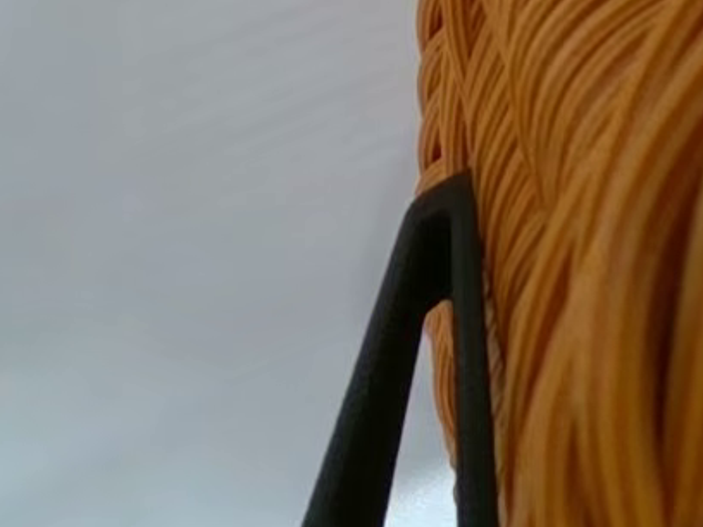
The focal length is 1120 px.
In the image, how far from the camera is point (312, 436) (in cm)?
29.6

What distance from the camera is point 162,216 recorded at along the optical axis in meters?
0.25

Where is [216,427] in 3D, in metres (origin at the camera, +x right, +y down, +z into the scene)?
(-0.033, 0.041, 0.282)

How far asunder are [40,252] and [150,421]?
5.4 cm

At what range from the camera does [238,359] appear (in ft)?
0.90

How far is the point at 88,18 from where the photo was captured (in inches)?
8.83

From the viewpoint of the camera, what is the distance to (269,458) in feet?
0.96

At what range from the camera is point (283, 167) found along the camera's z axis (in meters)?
0.26

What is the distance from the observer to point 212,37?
0.24 m

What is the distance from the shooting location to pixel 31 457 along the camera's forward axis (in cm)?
26.5

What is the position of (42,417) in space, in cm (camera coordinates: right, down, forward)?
(-6.9, 3.5, 26.2)

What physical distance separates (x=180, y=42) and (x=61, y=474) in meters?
0.11

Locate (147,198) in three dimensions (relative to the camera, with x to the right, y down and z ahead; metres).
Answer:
(-0.043, -0.014, 0.247)

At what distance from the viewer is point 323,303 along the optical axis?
0.912 feet
